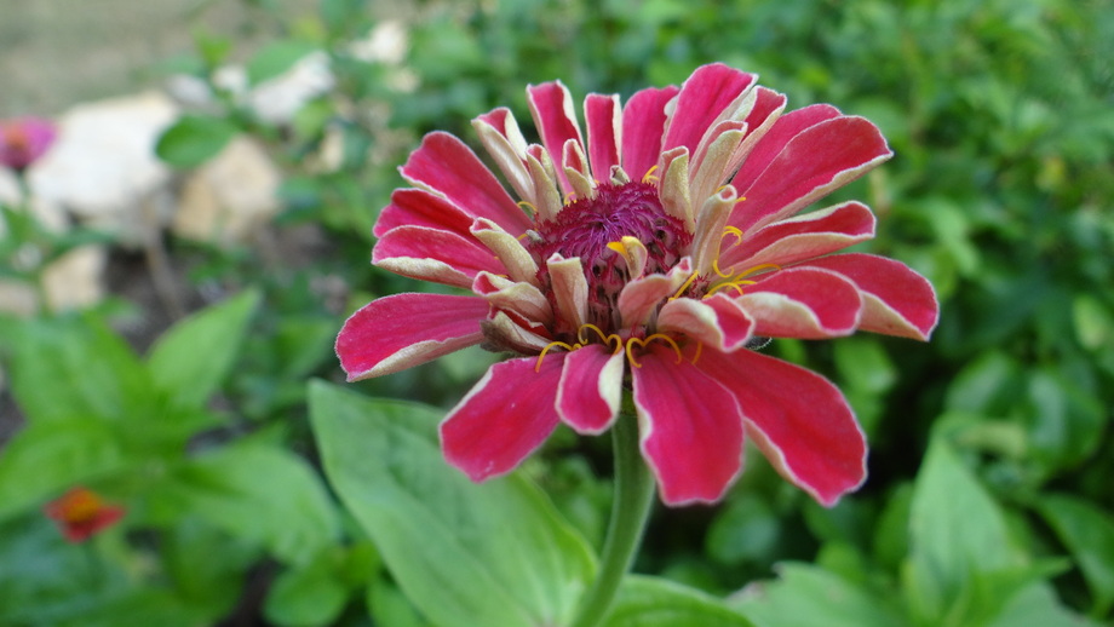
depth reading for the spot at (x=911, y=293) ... 12.8 cm
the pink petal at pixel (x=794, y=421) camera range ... 12.5 cm
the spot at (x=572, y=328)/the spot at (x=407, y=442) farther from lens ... the spot at (x=407, y=442)
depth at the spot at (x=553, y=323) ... 13.7 cm
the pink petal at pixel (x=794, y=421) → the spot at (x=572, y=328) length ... 3.0 cm
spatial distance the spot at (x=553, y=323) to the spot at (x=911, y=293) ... 4.4 cm
